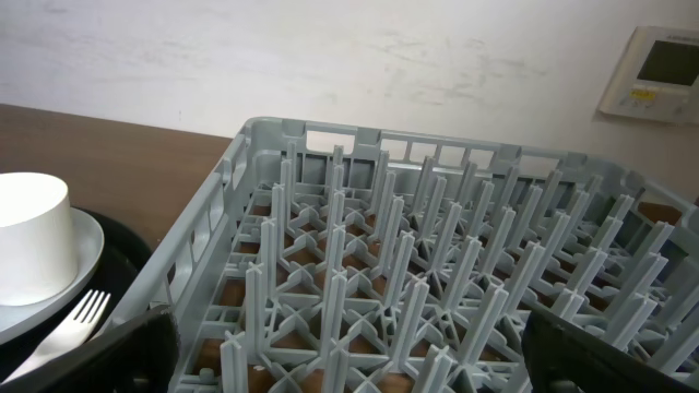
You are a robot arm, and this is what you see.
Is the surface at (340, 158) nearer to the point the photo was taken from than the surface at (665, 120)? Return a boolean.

True

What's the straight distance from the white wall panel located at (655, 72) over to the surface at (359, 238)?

0.522 m

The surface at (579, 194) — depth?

0.450 m

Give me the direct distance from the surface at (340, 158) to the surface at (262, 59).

0.238 m

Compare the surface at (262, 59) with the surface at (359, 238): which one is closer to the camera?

The surface at (359, 238)

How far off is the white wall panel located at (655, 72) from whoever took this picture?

0.525 m

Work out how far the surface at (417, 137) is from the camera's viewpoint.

0.454 m

